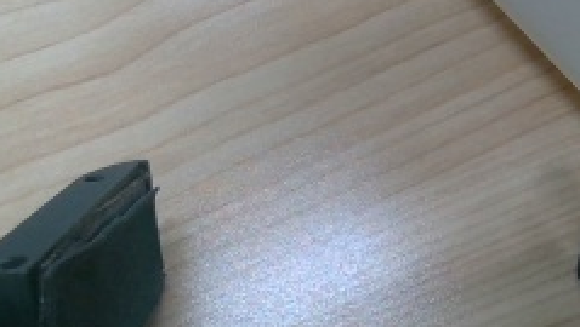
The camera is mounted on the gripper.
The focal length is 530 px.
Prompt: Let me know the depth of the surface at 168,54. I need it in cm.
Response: approximately 14.5 cm

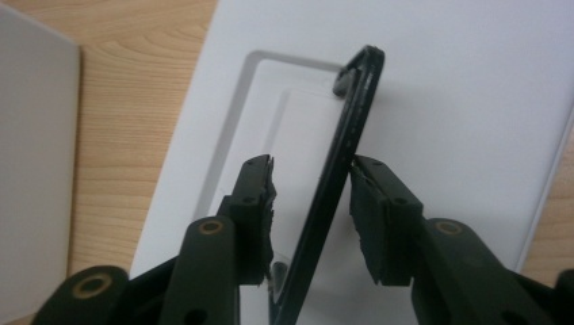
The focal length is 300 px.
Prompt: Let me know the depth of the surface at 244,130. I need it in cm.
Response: approximately 16.3 cm

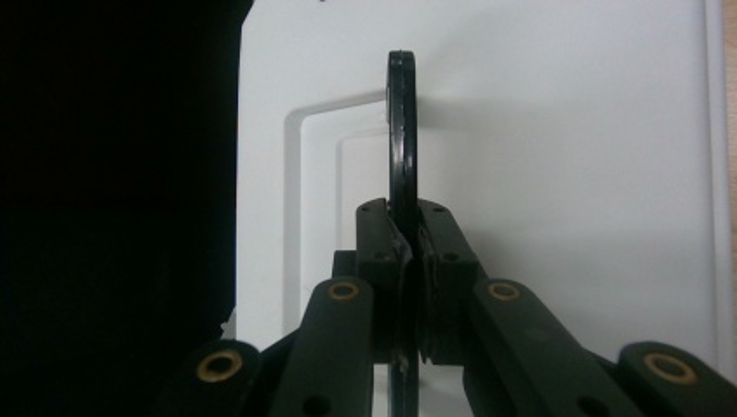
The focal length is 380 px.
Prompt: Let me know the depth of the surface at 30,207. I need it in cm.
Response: approximately 74.6 cm

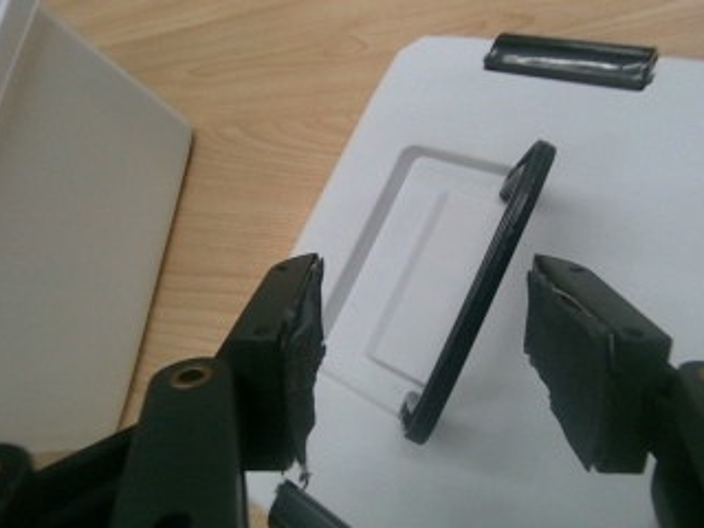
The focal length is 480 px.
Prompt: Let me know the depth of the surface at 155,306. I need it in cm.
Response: approximately 30.9 cm

